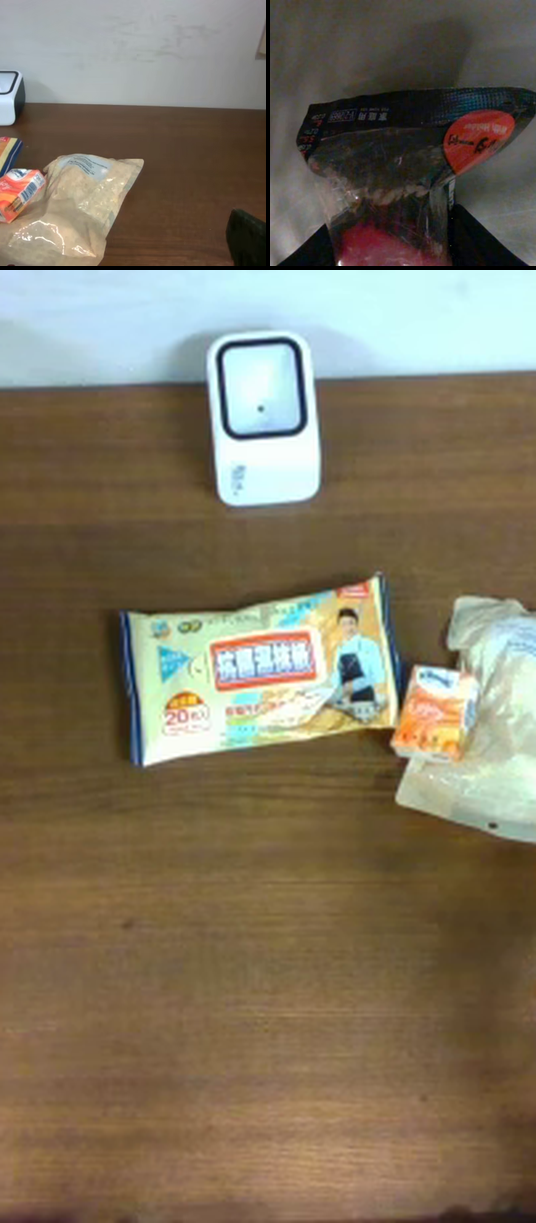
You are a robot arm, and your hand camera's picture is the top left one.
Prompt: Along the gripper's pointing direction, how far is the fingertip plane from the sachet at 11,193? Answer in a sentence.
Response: In the gripper's forward direction, the gap from the tips to the sachet at 11,193 measures 15.2 cm.

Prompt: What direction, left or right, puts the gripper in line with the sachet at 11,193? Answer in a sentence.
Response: To line up with the sachet at 11,193, the gripper must shift left.

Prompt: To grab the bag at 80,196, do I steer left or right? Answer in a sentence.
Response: To bring the tool in line with the bag at 80,196, nudge it left.

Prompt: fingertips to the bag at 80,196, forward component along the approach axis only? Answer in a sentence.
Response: Counting only the direction the gripper points, the bag at 80,196 is ahead of the jaw tips by 17.3 cm.

